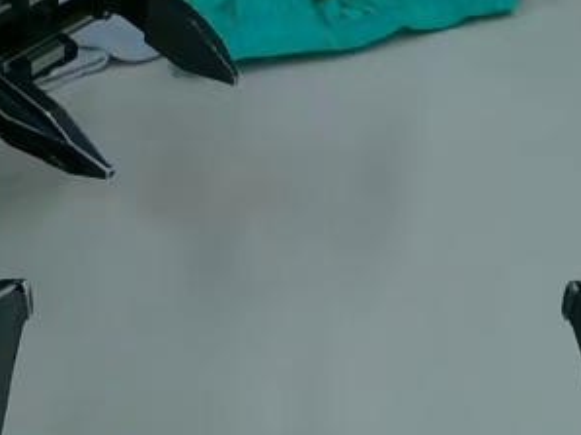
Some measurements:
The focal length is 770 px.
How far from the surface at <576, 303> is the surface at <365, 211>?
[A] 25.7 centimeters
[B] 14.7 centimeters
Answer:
A
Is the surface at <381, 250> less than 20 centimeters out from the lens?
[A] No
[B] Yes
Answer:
A
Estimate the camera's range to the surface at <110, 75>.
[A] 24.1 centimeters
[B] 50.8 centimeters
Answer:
B
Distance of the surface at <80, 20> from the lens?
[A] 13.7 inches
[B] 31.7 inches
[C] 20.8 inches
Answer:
A
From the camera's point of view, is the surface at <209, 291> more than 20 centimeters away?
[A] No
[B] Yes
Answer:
B
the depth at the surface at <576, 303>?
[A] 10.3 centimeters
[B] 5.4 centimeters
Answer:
A
